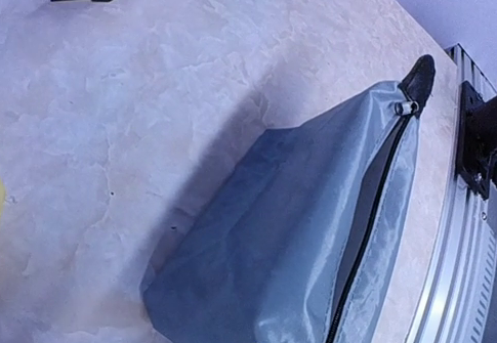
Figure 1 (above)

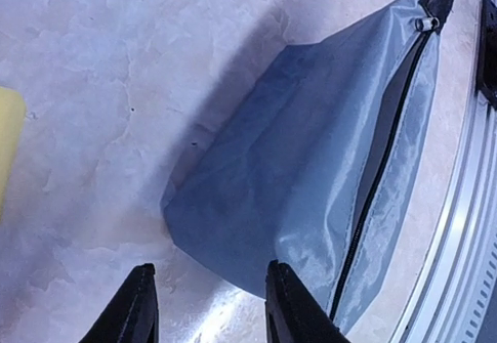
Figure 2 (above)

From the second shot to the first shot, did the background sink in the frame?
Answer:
yes
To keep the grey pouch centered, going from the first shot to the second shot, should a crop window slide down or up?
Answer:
up
